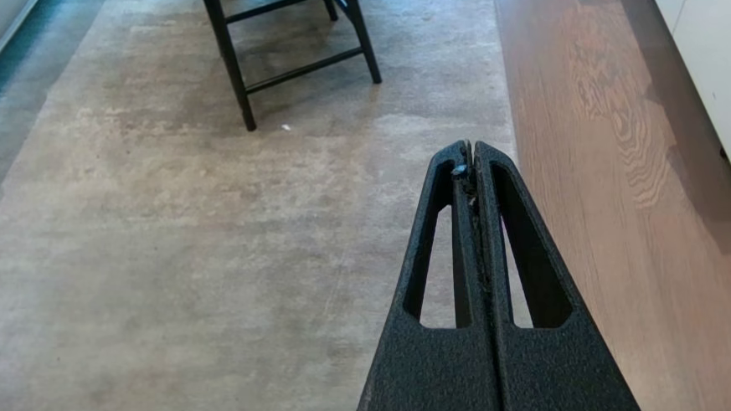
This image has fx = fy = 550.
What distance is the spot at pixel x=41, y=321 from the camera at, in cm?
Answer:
133.5
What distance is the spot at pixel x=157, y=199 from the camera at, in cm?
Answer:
149.4
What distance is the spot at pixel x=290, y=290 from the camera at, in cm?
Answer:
127.6
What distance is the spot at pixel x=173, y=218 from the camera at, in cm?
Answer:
144.9
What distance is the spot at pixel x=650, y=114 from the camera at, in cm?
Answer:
143.0
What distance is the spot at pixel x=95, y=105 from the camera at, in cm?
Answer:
175.0
